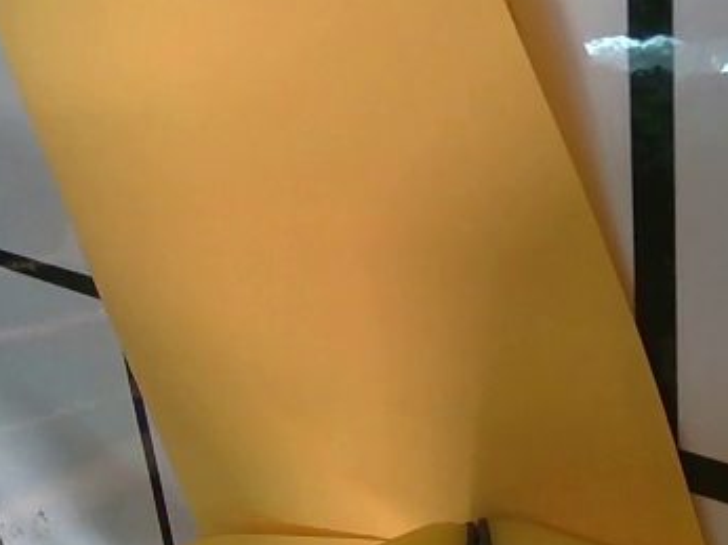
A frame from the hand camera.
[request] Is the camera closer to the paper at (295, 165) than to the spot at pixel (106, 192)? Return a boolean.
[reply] True
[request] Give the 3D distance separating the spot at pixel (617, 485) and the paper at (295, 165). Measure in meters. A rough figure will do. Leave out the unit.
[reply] 0.05
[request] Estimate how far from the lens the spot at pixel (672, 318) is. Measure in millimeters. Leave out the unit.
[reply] 68
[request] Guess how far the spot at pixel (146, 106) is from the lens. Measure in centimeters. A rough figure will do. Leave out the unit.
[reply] 12
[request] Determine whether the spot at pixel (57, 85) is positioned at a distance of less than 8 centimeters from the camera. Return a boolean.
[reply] False
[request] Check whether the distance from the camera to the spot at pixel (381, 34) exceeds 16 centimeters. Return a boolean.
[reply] False
